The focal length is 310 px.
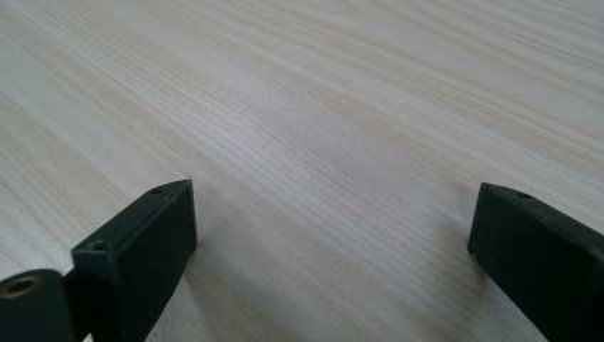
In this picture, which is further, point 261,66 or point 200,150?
point 261,66

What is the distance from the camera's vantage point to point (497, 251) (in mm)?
77

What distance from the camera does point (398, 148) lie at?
11.8 centimetres

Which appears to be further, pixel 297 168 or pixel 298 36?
pixel 298 36

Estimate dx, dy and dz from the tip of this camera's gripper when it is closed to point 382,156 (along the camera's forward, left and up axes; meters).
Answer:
(0.004, -0.022, 0.012)

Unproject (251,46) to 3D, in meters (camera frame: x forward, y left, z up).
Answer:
(0.144, 0.023, 0.058)

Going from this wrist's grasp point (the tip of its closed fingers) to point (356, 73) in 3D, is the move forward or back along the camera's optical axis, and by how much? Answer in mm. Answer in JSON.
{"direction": "forward", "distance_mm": 23}

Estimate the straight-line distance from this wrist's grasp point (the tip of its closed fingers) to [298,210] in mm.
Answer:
13

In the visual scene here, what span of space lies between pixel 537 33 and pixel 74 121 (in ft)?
0.693

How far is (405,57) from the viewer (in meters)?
0.140

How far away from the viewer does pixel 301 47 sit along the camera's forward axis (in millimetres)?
143

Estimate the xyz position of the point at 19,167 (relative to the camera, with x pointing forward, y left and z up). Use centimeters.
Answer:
(11.4, 10.5, 0.1)

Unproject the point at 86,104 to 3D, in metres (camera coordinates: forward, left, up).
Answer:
(0.128, 0.090, 0.027)

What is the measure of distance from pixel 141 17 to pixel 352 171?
131mm

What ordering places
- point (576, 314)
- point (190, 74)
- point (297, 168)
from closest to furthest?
point (576, 314)
point (297, 168)
point (190, 74)

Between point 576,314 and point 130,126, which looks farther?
point 130,126

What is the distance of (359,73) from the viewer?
136 millimetres

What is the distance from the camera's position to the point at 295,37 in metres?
0.146

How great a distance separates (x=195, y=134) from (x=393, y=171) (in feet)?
0.252

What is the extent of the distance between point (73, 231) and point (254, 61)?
0.314ft

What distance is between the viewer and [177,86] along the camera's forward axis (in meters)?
0.132

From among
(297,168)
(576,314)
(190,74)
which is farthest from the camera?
(190,74)

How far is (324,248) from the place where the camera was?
100mm

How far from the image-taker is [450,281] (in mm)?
96

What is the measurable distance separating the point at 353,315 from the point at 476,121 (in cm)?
8.9

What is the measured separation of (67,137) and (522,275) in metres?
0.154

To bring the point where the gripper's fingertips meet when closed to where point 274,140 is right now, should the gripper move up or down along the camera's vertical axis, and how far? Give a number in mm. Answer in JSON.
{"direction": "up", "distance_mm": 18}
